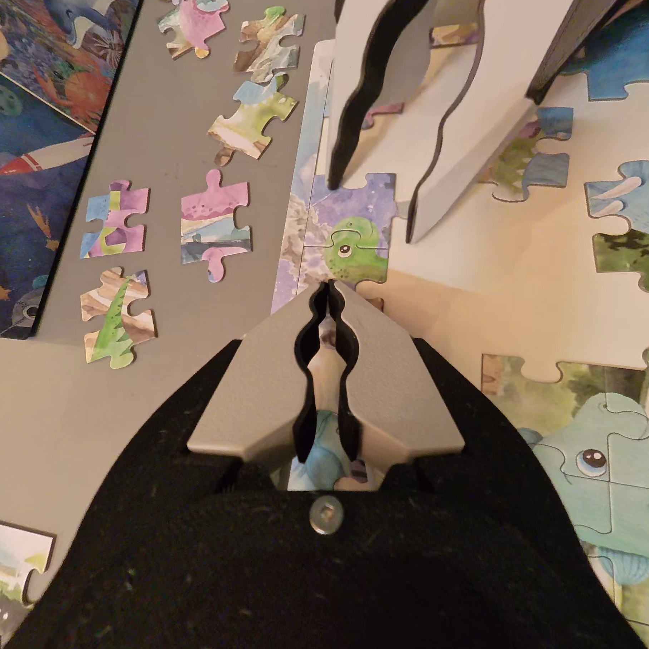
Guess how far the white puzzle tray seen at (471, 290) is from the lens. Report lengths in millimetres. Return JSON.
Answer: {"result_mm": 138}
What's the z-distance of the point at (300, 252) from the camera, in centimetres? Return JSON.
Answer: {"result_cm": 16.2}
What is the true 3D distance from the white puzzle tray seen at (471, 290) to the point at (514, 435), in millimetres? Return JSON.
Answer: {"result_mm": 87}
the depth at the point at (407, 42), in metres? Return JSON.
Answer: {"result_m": 0.123}
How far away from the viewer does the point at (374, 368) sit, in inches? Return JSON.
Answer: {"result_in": 3.4}
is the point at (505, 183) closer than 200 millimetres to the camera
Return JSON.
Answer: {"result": true}
